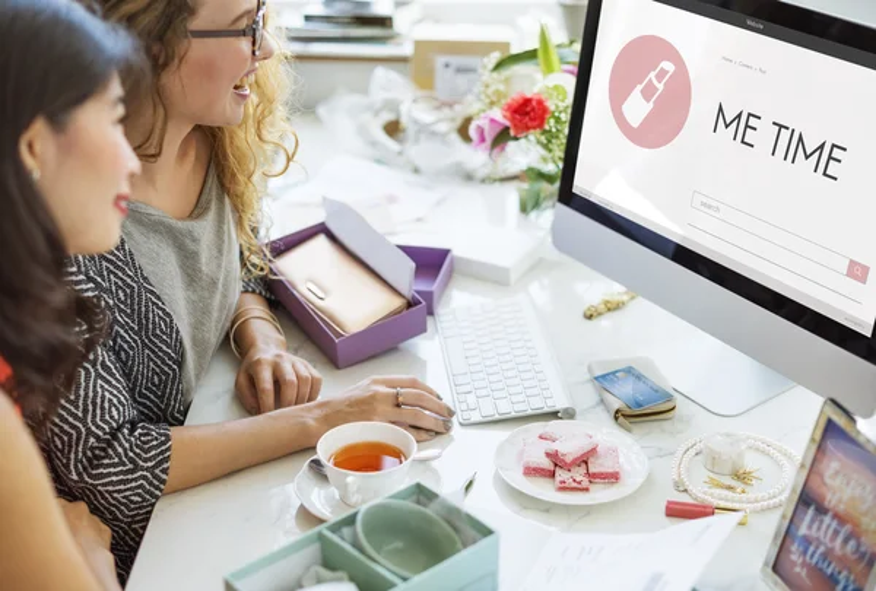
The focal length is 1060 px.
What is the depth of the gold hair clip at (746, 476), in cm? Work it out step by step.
Edges: (730, 476), (760, 476)
True size ≈ 3.5 cm
Size in the image = 760 - 730 = 30 px
Distance = focal length · true size / size in the image = 1060 · 3.5 / 30 = 123.7 cm
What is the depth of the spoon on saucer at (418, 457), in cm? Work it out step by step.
Edges: (308, 465), (440, 457)
True size ≈ 15.3 cm
Size in the image = √((440 - 308)² + (465 - 457)²) = 132 px
Distance = focal length · true size / size in the image = 1060 · 15.3 / 132 = 122.9 cm
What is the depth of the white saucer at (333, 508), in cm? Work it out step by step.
Edges: (293, 485), (440, 488)
True size ≈ 16.4 cm
Size in the image = √((440 - 293)² + (488 - 485)²) = 147 px
Distance = focal length · true size / size in the image = 1060 · 16.4 / 147 = 118.3 cm
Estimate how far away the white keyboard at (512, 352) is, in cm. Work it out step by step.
Edges: (487, 300), (513, 418)
True size ≈ 16.4 cm
Size in the image = √((513 - 487)² + (418 - 300)²) = 121 px
Distance = focal length · true size / size in the image = 1060 · 16.4 / 121 = 143.7 cm
